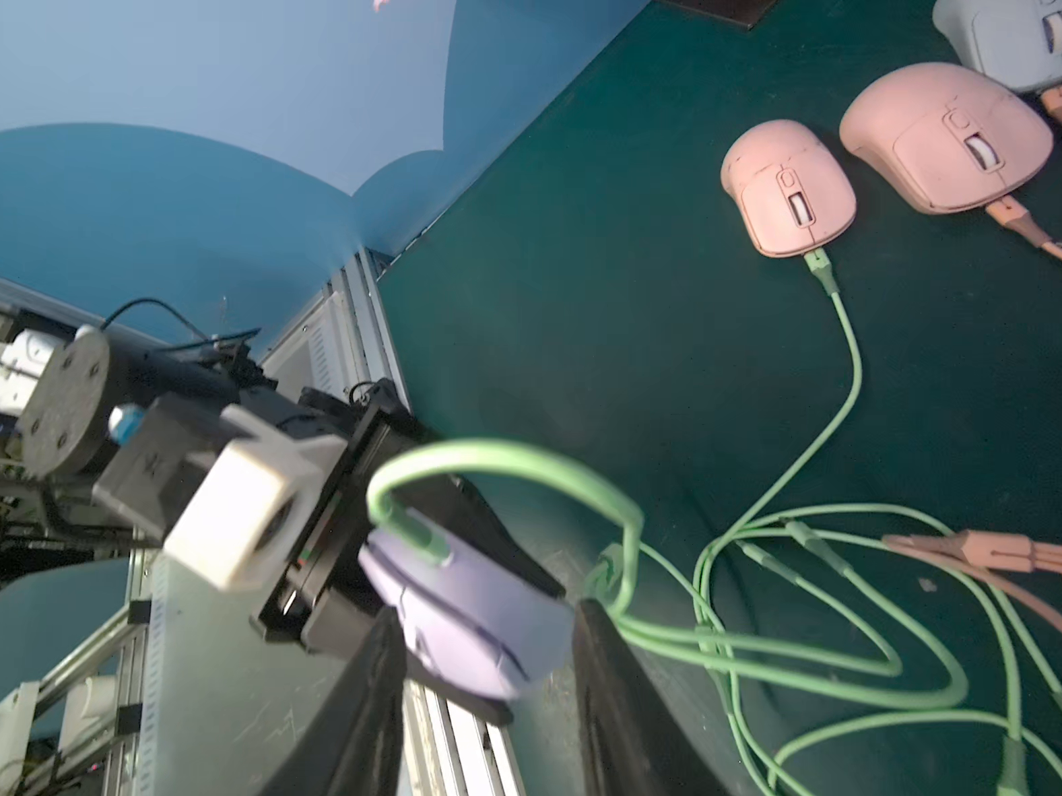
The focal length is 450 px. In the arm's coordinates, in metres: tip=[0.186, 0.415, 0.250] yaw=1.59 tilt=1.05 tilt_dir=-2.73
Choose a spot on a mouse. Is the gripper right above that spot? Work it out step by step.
Mouse: pixel (784, 180)
Going straight down, the gripper lands at: (694, 633)
Gap right in the picture ≈ 0.109 m
Gap up in the picture ≈ 0.248 m
Picture right, in the arm's axes = (cos(yaw), sin(yaw)) = (cos(1.59), sin(1.59)) = (-0.019, 1.000)
Picture up, in the arm's axes = (-sin(yaw), cos(yaw)) = (-1.000, -0.019)
Move = gap right * picture right + gap up * picture up = 0.109 * (-0.019, 1.000) + 0.248 * (-1.000, -0.019) = (-0.250, 0.104) m
Goal = tip + move = (0.186, 0.415) + (-0.250, 0.104) = (-0.064, 0.519) m
Length of the move = sqrt((-0.250)^2 + 0.104^2) = 0.271 m
Lined up (within 0.02 m)? 0.271 >= 0.02, so no
